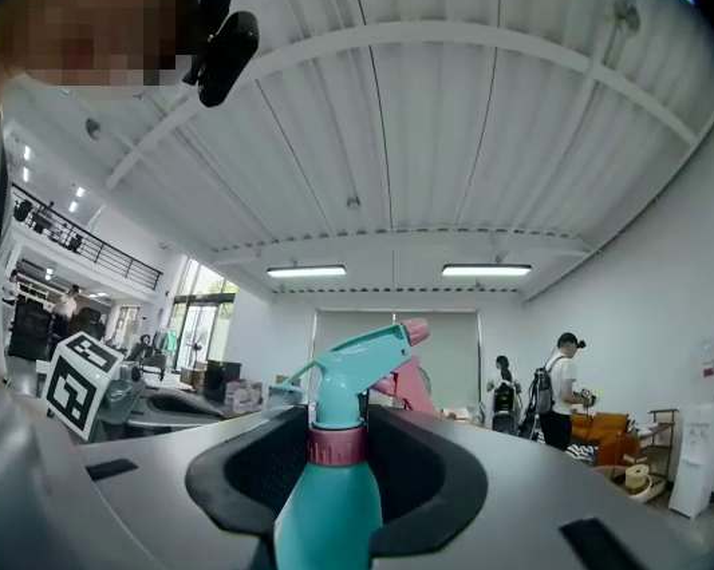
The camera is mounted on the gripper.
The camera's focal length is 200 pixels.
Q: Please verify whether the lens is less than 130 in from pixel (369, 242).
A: yes
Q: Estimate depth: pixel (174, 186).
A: 1630 mm
